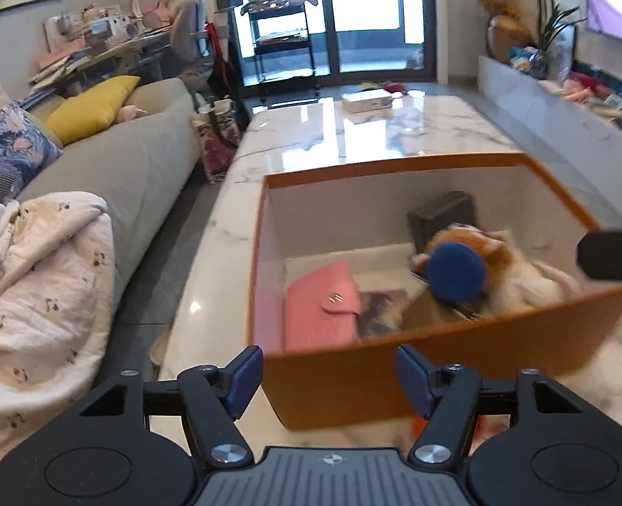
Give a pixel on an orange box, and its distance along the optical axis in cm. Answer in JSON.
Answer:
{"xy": [349, 380], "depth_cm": 20.0}

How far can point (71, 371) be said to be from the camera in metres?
0.50

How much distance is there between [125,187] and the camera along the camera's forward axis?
2.848ft

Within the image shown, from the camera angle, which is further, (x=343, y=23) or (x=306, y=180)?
(x=343, y=23)

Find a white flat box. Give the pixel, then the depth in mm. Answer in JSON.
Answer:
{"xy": [367, 100], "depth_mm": 790}

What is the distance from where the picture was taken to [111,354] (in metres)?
0.83

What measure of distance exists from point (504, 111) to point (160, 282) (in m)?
2.18

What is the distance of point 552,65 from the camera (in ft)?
4.70

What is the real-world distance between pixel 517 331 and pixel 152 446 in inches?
7.91

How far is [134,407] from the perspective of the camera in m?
0.07

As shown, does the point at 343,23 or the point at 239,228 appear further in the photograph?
the point at 343,23

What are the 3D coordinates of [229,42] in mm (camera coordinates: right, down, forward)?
(-474, -1188, 1667)

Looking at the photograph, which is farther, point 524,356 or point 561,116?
point 561,116

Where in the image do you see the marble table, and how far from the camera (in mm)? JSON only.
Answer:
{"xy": [377, 131], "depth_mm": 696}

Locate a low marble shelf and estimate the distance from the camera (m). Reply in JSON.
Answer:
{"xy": [586, 117], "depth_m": 1.089}

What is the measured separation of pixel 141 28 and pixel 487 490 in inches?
102.81

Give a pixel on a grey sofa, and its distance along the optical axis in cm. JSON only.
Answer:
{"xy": [135, 158], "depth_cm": 94.9}

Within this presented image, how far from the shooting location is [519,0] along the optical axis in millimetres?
1565

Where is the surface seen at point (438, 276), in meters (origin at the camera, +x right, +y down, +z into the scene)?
(0.094, 0.017, 0.243)

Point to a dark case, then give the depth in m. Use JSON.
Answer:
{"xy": [442, 214], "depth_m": 0.318}

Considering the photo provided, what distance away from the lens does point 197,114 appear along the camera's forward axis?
4.380ft

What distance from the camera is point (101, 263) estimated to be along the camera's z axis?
633 millimetres

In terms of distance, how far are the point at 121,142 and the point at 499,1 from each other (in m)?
2.41
